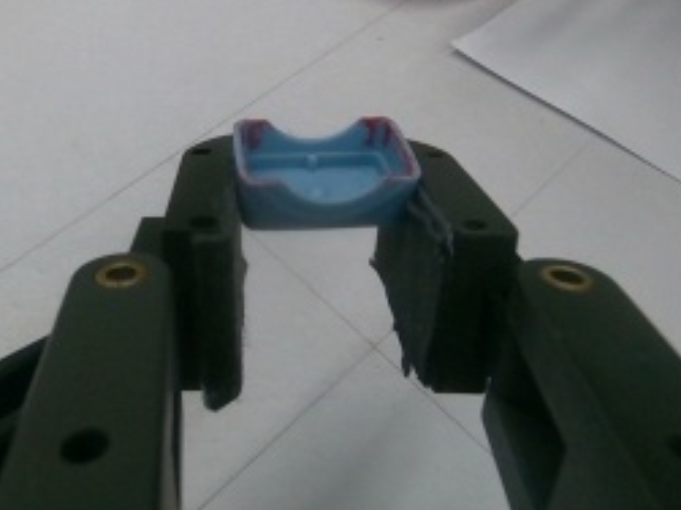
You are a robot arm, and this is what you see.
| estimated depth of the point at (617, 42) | 22.3 centimeters. |
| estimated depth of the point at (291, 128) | 19.6 centimeters. |
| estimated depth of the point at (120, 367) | 6.1 centimeters. |
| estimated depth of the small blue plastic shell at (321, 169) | 11.2 centimeters. |
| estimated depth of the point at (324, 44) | 22.0 centimeters. |
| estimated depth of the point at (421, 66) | 21.5 centimeters. |
